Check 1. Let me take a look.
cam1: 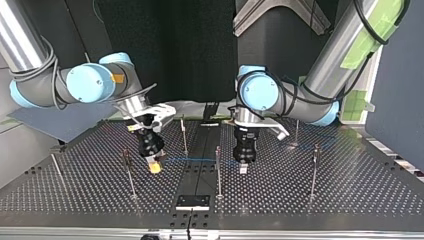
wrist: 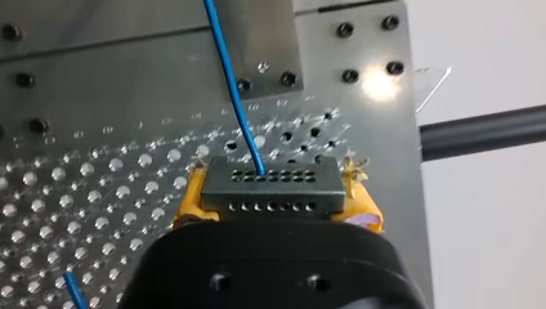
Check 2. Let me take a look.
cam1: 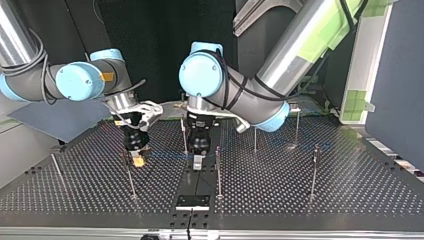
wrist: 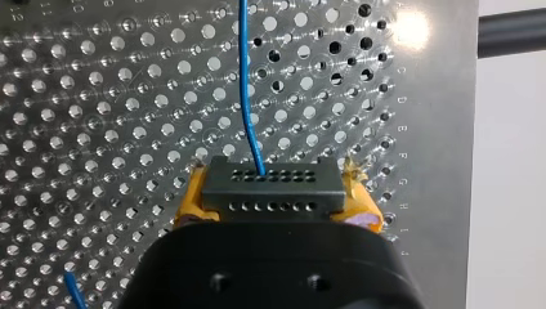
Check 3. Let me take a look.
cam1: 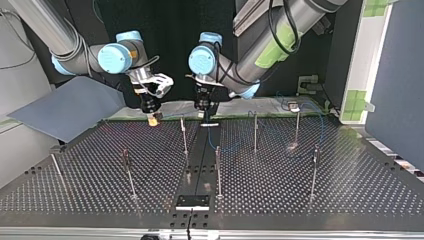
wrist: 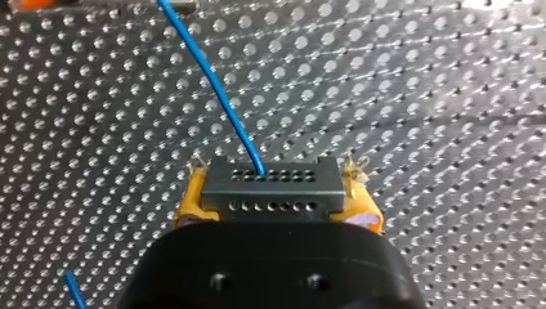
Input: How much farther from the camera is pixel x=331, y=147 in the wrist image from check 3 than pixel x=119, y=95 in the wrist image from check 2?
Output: 5.0 cm
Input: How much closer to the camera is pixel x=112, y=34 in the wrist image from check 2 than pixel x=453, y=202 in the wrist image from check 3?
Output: 6.9 cm
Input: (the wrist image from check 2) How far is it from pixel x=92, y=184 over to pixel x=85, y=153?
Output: 2.5 cm
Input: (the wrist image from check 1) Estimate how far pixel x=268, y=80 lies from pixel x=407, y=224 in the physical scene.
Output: 15.7 cm
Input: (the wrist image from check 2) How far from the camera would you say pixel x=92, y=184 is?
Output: 30.8 cm
